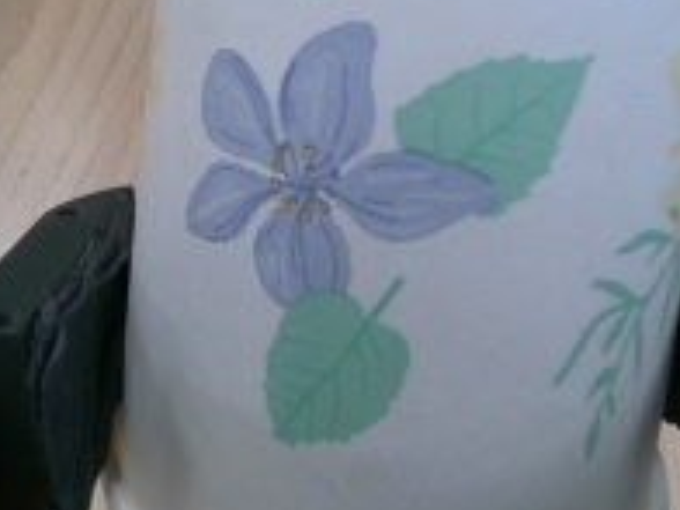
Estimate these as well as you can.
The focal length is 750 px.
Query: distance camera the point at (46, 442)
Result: 2.7in
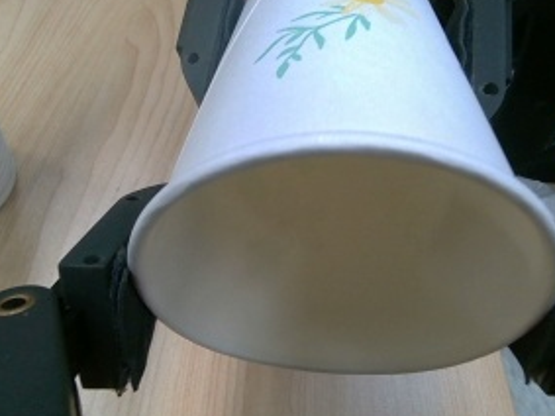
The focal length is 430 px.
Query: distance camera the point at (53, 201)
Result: 9.1in
